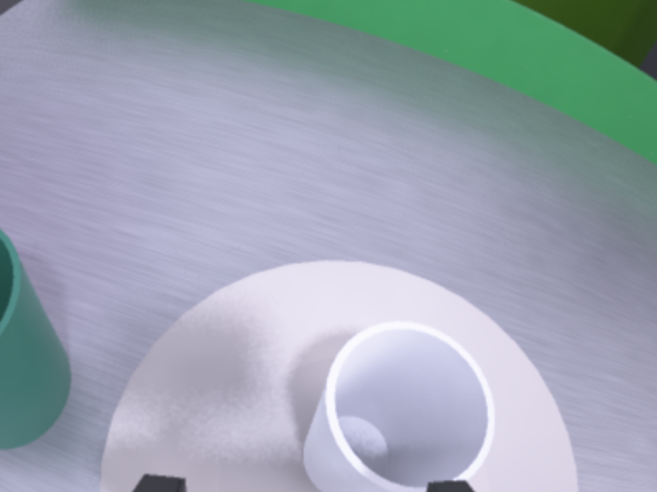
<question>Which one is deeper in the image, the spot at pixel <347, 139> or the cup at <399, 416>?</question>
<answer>The spot at pixel <347, 139>.</answer>
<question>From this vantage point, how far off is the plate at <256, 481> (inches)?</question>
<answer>Around 8.2 in.</answer>
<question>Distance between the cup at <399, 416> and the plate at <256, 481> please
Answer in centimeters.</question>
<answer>Around 7.7 cm.</answer>
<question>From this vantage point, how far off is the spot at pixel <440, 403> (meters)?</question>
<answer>Around 0.196 m.</answer>
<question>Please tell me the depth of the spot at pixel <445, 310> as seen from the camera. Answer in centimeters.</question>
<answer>Around 28.5 cm.</answer>
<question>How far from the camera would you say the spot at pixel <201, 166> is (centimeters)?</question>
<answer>Around 33.3 cm.</answer>
